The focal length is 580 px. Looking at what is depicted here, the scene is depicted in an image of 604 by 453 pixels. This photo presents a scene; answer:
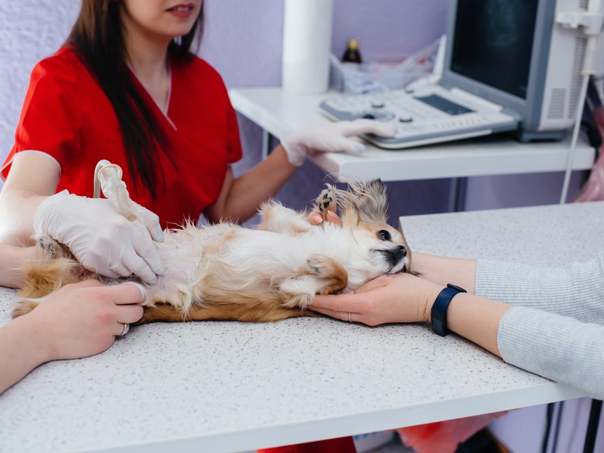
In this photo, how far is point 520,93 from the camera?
179 cm

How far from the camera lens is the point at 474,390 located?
2.59 feet

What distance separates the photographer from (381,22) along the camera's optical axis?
2503 mm

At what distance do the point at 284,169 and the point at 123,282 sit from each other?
37.2 inches

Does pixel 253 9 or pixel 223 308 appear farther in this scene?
pixel 253 9

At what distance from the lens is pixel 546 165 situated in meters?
1.76

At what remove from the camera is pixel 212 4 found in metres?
2.23

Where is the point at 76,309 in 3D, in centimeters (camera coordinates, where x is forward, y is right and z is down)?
(82, -32, 12)

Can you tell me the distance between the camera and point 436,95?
1.99m

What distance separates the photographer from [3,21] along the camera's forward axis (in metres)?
2.05

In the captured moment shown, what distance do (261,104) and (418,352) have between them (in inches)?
56.3

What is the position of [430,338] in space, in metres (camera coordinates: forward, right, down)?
(0.91, 0.20, 0.18)

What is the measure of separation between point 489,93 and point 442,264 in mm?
1055

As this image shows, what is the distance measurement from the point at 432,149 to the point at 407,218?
0.42 metres

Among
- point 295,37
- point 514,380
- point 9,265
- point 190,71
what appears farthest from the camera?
point 295,37

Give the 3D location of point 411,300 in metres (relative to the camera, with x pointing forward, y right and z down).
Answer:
(0.92, 0.17, 0.12)

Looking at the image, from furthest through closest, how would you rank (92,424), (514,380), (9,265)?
(9,265) > (514,380) > (92,424)

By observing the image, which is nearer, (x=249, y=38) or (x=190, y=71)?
(x=190, y=71)

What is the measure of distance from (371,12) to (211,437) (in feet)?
7.14

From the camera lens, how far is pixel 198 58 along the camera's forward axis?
180 centimetres

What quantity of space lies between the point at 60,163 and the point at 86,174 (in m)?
0.10

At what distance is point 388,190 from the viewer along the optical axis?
8.75 ft
